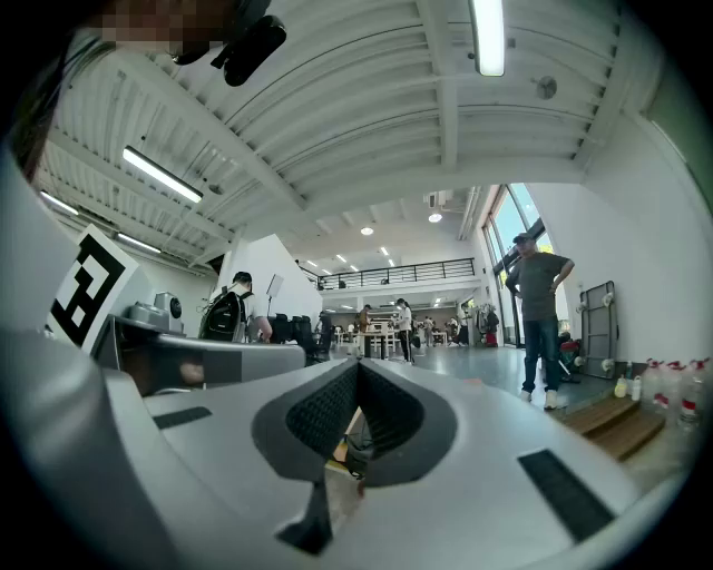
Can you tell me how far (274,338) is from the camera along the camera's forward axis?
10.803 ft

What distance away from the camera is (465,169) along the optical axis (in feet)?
4.815

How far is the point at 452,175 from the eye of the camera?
1.528 m
